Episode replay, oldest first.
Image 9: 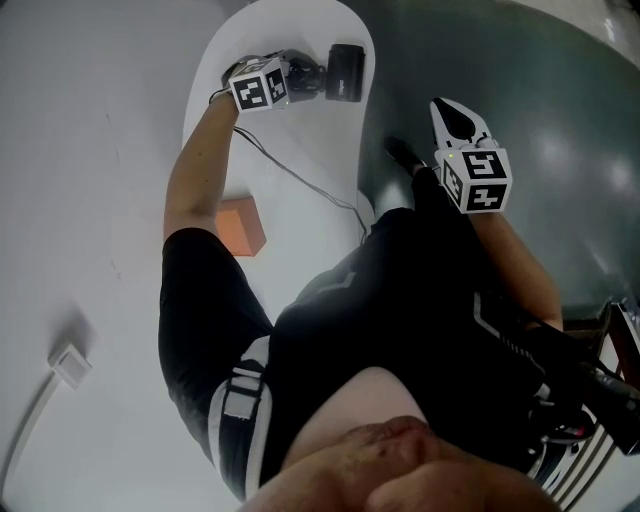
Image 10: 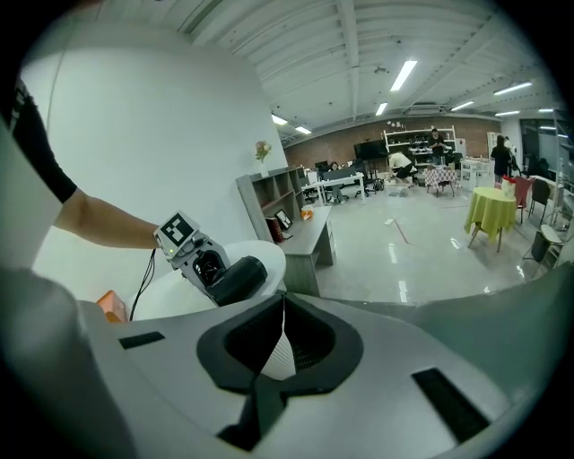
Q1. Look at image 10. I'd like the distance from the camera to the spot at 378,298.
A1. About 1.09 m from the camera.

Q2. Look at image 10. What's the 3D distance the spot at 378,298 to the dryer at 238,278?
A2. That's roughly 1.45 m.

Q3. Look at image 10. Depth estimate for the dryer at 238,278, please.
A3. Approximately 0.24 m.

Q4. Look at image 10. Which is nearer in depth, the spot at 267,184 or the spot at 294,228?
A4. The spot at 267,184 is closer to the camera.

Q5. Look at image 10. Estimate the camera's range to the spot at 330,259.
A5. Its depth is about 1.72 m.

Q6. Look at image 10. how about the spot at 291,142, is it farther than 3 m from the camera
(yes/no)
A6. yes

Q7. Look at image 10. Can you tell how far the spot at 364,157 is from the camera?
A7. About 4.37 m from the camera.

